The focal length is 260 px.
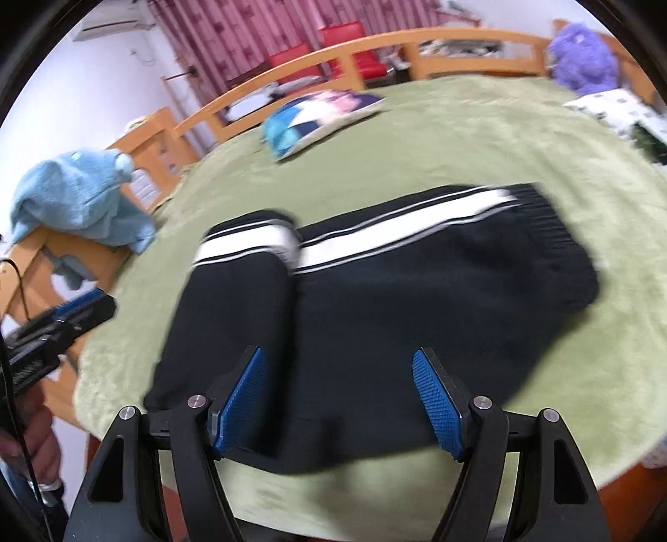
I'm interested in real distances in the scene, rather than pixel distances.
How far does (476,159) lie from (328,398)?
0.423 meters

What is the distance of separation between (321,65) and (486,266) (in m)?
2.196

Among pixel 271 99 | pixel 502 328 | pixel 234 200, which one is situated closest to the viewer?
pixel 502 328

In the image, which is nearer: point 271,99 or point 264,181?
point 264,181

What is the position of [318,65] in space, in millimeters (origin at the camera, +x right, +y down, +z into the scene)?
(-161, -1747, 1499)

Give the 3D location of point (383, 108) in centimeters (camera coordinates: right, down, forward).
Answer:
(13.7, -53.8, 64.7)

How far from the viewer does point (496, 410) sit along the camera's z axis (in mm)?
65

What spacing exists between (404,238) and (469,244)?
0.223 ft

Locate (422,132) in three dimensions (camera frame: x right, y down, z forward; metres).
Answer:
(0.183, -0.335, 0.475)

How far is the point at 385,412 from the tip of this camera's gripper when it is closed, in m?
0.079

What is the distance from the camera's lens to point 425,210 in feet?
0.838

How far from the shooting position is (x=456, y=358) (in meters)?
0.167

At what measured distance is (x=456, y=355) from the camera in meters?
0.169

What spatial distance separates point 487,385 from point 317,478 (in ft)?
0.498

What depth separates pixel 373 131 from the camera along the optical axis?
1.794 ft

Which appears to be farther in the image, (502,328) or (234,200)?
(234,200)

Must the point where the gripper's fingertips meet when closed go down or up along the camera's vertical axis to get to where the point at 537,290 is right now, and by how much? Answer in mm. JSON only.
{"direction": "up", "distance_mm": 32}

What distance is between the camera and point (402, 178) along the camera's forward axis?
0.380 meters

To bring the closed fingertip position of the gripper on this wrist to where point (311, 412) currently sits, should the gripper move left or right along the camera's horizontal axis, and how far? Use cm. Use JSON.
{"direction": "left", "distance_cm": 2.3}

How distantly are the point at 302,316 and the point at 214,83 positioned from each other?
8.540ft

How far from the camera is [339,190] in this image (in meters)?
0.415

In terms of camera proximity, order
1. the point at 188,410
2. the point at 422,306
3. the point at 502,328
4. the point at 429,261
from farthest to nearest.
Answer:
1. the point at 429,261
2. the point at 422,306
3. the point at 502,328
4. the point at 188,410

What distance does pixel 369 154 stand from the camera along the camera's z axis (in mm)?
469

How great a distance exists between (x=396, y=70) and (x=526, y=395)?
6.350 ft

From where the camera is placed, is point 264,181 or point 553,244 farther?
point 264,181

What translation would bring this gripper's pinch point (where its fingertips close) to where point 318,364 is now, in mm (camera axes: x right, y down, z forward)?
(-19, 32, 84)

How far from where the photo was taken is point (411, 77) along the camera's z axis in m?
0.786
